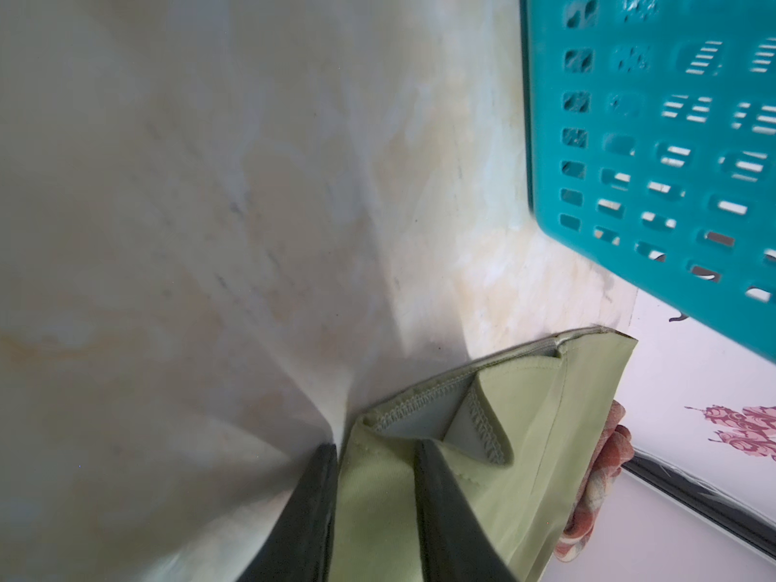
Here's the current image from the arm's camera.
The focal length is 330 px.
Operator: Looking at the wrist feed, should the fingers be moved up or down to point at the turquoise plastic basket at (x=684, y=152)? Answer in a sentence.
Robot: To face the turquoise plastic basket at (x=684, y=152) head-on, the arm should shift in its camera frame up.
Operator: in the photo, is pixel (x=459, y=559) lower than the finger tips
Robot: Yes.
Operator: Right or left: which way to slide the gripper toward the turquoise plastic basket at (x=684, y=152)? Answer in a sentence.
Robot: The side of the gripper that the turquoise plastic basket at (x=684, y=152) is on is the right.
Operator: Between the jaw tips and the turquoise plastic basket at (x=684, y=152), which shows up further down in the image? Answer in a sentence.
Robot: In the image, the jaw tips appear further down.
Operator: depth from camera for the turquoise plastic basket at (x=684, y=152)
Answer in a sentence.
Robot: In this image, the depth of the turquoise plastic basket at (x=684, y=152) is roughly 87 mm.
